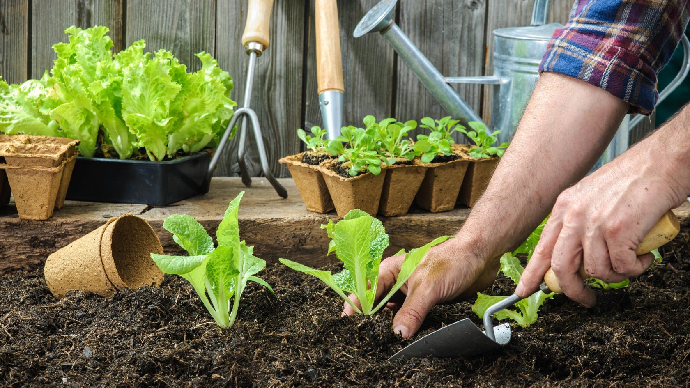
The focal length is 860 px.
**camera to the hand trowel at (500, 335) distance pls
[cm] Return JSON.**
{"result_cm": 74.9}

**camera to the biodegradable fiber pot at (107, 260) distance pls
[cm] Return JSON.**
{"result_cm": 83.1}

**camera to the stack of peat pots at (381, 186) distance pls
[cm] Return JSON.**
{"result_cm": 96.9}

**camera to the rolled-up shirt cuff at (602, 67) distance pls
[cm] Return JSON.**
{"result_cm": 77.3}

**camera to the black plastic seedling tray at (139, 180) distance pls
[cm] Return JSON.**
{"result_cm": 100.5}

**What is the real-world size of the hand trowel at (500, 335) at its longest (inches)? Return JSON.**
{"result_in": 10.7}

